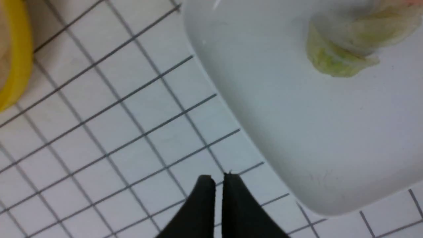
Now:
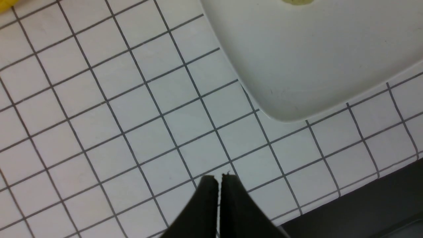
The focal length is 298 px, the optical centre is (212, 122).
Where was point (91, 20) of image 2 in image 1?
[97, 108]
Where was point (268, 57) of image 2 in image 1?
[305, 136]
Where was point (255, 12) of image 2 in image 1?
[286, 84]
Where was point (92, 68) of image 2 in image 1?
[106, 157]
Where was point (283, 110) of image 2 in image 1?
[327, 199]
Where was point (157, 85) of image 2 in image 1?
[177, 172]
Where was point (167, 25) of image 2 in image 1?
[181, 106]
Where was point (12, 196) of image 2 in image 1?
out of view
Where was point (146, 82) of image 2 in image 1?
[166, 169]
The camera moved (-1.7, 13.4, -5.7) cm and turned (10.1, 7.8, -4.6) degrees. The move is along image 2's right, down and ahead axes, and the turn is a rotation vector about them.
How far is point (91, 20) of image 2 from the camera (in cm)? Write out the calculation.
Match in image 1: (97, 108)
Lens distortion: small
Corrected for the turn = (97, 108) rotated by (-10.1, -7.8, 4.6) degrees = (46, 150)
Disparity in y = 150 - 20 = 130 px
Pixels from centre = 150 - 122 = 28 px
Depth = (focal length * move down - pixels from centre * move ahead) / disparity = (298 * 13.4 - 28 * (-5.7)) / 130 = (3993.2 - (-159.6)) / 130 = 4152.8 / 130 = 31.9 cm
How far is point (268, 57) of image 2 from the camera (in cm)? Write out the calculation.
Match in image 1: (305, 136)
Lens distortion: small
Corrected for the turn = (305, 136) rotated by (-10.1, -7.8, 4.6) degrees = (260, 194)
Disparity in y = 194 - 57 = 137 px
Pixels from centre = 194 - 122 = 72 px
Depth = (focal length * move down - pixels from centre * move ahead) / disparity = (298 * 13.4 - 72 * (-5.7)) / 137 = (3993.2 - (-410.4)) / 137 = 4403.6 / 137 = 32.1 cm
